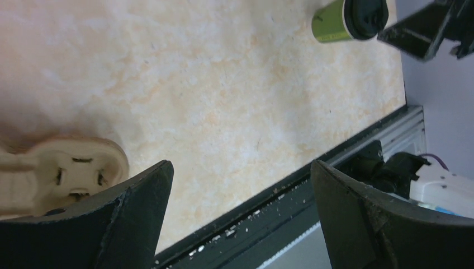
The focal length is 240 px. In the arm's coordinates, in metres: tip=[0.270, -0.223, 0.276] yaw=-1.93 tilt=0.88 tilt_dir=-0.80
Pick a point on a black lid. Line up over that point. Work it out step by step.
Black lid: at (369, 12)
Spot straight below the gripper: (164, 131)
Gap right in the picture ≈ 0.306 m
Gap up in the picture ≈ 0.194 m
Picture right, in the arm's axes = (cos(yaw), sin(yaw)) = (cos(-1.93), sin(-1.93)) = (-0.352, -0.936)
Picture up, in the arm's axes = (-sin(yaw), cos(yaw)) = (0.936, -0.352)
Move = gap right * picture right + gap up * picture up = 0.306 * (-0.352, -0.936) + 0.194 * (0.936, -0.352) = (0.074, -0.355) m
Target = tip + move = (0.270, -0.223) + (0.074, -0.355) = (0.344, -0.578) m
Length of the move = sqrt(0.074^2 + (-0.355)^2) = 0.363 m
Lined up already (within 0.02 m)? 0.363 >= 0.02, so no
